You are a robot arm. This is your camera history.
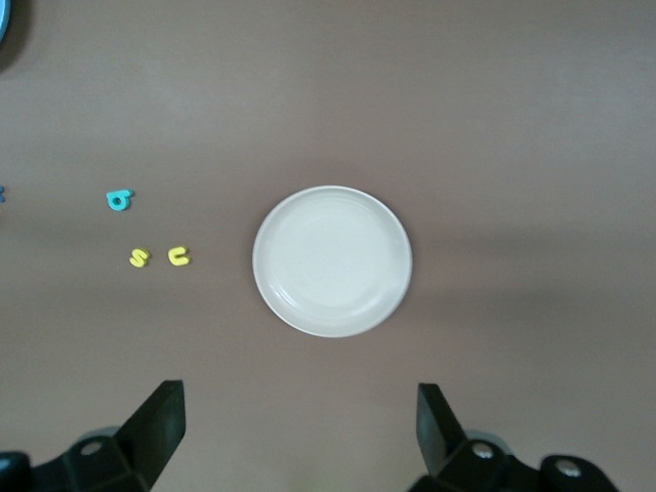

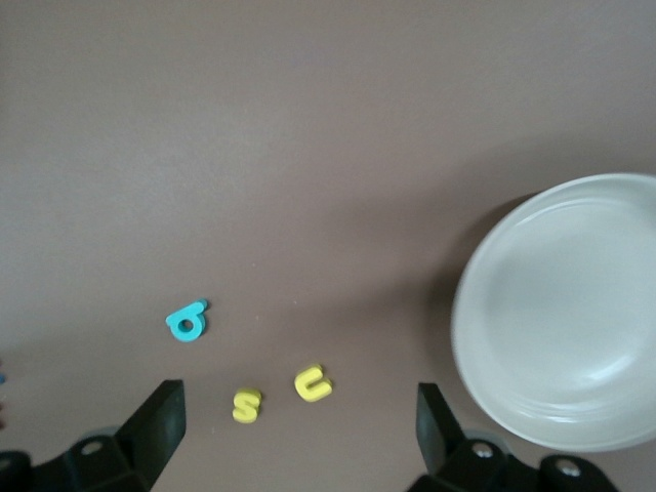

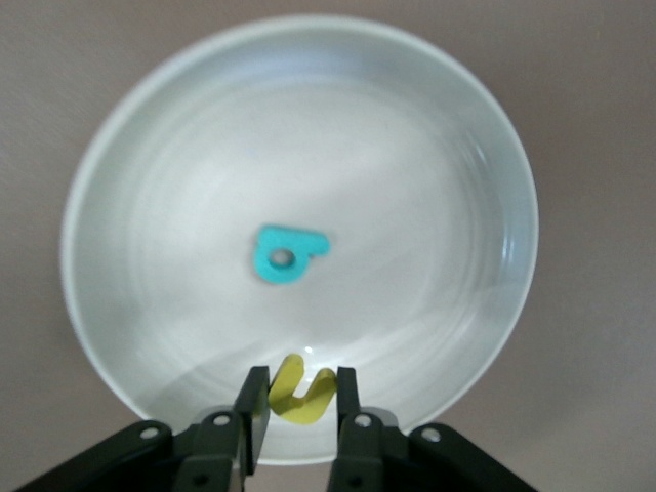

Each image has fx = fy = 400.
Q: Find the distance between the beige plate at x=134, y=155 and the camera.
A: 14.4 cm
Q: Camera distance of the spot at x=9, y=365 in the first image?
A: 58.7 cm
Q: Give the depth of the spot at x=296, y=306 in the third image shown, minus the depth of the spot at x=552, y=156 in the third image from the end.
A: -28.9 cm
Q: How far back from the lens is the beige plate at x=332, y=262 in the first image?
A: 51.9 cm
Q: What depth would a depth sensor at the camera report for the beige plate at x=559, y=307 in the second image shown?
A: 28.5 cm
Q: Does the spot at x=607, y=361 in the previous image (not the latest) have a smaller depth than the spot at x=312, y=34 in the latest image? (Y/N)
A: N
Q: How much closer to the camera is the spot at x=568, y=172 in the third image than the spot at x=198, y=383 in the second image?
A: 10.9 cm
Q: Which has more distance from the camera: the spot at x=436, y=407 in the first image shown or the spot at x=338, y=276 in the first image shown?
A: the spot at x=338, y=276 in the first image shown
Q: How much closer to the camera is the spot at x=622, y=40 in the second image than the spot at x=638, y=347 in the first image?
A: 26.9 cm
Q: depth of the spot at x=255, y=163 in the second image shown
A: 27.9 cm
